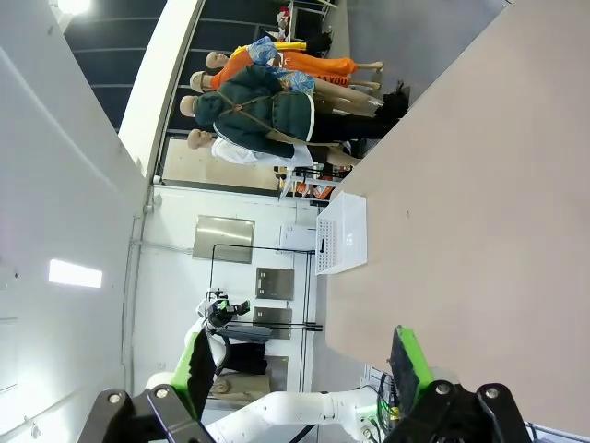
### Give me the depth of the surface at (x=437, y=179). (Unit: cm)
60.1 centimetres

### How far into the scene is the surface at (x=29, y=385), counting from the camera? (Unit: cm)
139.6 centimetres

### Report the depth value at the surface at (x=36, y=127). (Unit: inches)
57.5 inches

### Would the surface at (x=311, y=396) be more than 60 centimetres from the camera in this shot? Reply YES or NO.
YES

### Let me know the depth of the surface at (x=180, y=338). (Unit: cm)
382.1 centimetres

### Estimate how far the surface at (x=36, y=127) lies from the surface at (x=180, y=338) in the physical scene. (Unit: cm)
302.6 centimetres

